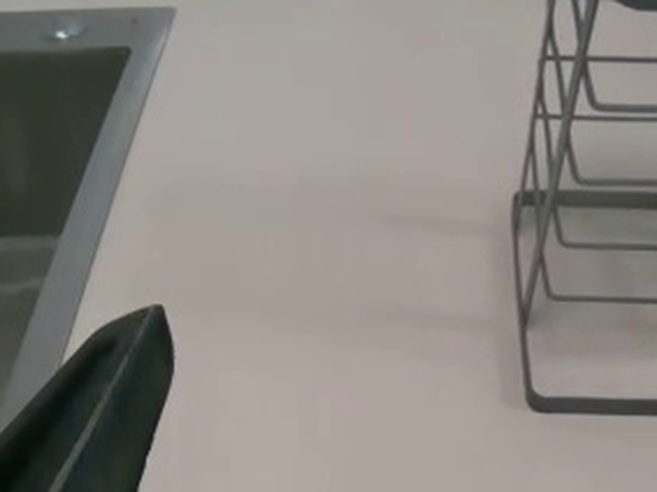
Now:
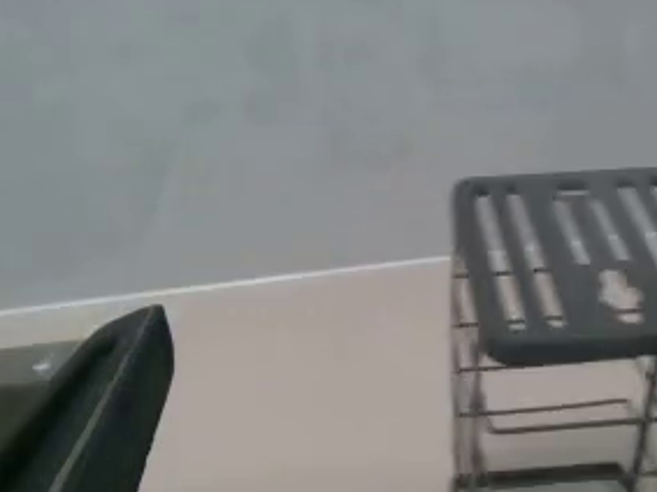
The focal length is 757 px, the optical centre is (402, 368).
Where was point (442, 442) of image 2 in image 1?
[507, 152]
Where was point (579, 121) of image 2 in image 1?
out of view
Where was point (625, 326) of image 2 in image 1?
out of view
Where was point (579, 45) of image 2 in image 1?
out of view
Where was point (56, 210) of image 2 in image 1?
out of view
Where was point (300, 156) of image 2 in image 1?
out of view
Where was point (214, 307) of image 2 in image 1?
out of view
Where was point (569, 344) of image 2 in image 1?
out of view
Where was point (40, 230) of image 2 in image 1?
out of view
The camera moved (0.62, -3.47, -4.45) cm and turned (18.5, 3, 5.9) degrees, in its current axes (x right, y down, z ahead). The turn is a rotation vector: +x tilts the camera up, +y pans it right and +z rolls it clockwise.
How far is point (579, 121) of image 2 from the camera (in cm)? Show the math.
Match in image 1: out of view, so can't triangulate
Depth by eye ~ 73.9 cm
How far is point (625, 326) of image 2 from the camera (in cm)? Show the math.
Match in image 1: out of view, so can't triangulate
Depth by eye ~ 27.3 cm
